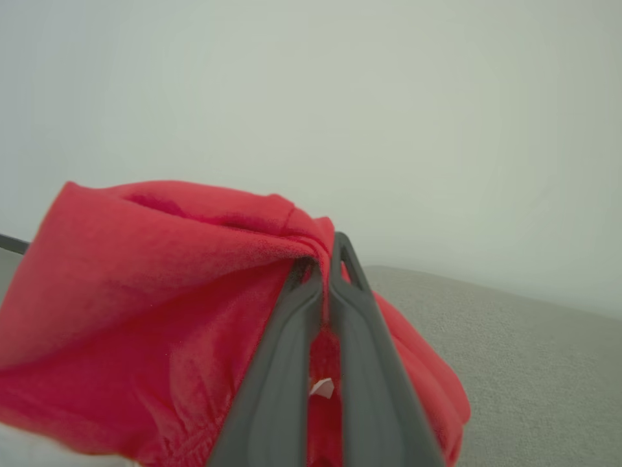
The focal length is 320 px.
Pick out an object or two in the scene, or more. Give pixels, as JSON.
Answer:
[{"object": "red fabric", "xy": [152, 285]}]

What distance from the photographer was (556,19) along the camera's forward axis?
0.371 meters

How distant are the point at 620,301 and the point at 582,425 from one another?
310mm

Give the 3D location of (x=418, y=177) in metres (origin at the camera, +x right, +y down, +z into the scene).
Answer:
(0.164, -0.085, 0.495)

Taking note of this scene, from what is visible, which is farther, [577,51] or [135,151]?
[135,151]

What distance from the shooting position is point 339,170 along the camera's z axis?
52.9 cm

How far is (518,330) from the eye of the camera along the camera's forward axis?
40.5 cm

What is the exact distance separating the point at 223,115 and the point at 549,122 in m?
0.475

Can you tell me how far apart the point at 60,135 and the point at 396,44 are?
0.690 metres

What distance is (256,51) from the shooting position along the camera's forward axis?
490 millimetres

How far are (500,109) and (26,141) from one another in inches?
36.92

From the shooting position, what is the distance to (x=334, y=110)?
49.3 centimetres

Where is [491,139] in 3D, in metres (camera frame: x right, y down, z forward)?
(0.246, -0.128, 0.444)

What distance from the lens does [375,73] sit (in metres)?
0.455

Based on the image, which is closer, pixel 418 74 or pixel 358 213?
pixel 418 74

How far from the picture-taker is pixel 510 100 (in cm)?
41.9

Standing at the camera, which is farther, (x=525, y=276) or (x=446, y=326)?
(x=525, y=276)

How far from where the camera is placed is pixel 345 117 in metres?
0.492
